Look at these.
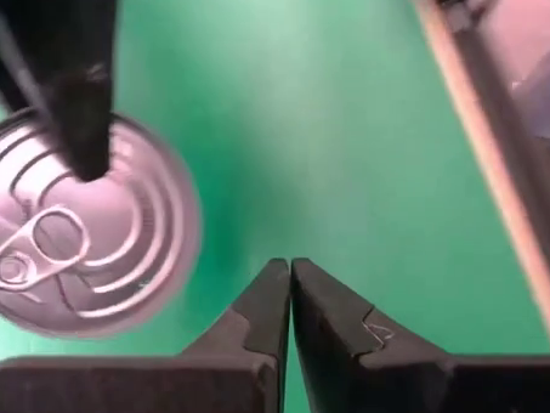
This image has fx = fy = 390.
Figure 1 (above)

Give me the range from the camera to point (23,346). 0.200 m
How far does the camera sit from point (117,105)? 0.240 m
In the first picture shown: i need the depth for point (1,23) 0.117 m
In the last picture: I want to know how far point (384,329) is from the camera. 0.067 m
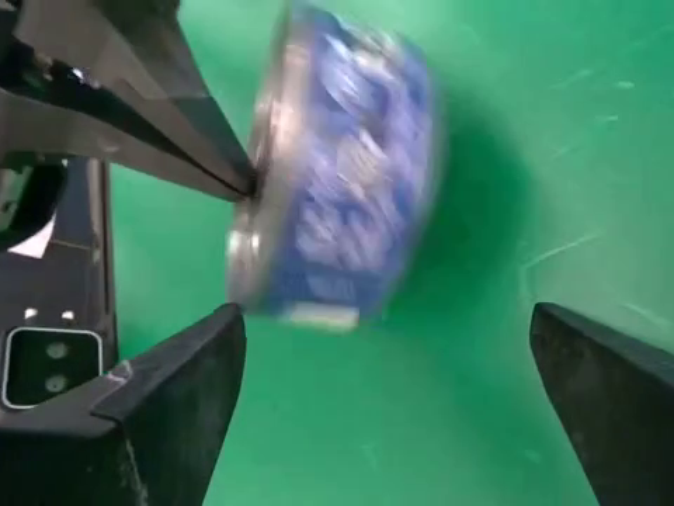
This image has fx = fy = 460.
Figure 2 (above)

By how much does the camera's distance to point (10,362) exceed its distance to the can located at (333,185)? 0.110 m
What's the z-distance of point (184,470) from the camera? 0.075 m
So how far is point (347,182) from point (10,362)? 0.203 m
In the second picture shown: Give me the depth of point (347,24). 0.122 m
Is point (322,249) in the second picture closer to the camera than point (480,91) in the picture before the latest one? Yes
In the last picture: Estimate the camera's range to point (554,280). 0.113 m
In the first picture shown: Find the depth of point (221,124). 0.220 m
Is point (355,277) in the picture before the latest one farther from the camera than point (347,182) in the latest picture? Yes
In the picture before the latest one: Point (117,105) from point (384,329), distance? 0.225 m
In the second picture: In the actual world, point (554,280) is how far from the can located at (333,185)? 0.060 m
